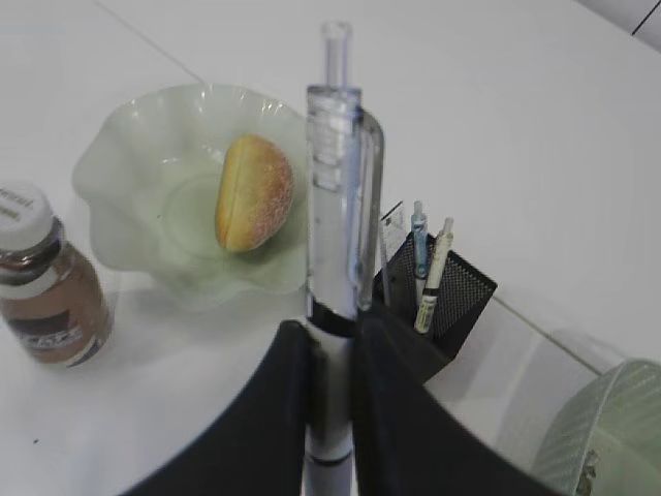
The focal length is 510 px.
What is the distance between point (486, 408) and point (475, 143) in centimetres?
30.2

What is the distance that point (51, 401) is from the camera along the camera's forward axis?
0.353m

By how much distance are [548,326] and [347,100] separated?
1.464 feet

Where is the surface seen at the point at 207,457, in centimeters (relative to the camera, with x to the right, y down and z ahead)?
(-1.7, 3.0, 6.8)

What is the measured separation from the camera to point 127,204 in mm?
430

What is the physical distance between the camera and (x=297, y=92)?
57.2 centimetres

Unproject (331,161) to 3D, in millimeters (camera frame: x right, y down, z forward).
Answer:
(0, -13, 97)

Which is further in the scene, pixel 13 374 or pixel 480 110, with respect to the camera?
pixel 480 110

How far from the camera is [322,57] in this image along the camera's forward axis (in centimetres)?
61.1

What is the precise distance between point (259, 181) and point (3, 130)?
25.3cm

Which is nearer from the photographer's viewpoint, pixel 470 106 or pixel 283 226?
pixel 283 226

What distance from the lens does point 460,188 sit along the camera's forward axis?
547 mm

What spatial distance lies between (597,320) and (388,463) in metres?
0.496

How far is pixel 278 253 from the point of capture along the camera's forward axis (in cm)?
44.9

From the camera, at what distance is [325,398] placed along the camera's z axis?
0.362 feet

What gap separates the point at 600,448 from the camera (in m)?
0.423

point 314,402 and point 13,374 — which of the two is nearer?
point 314,402
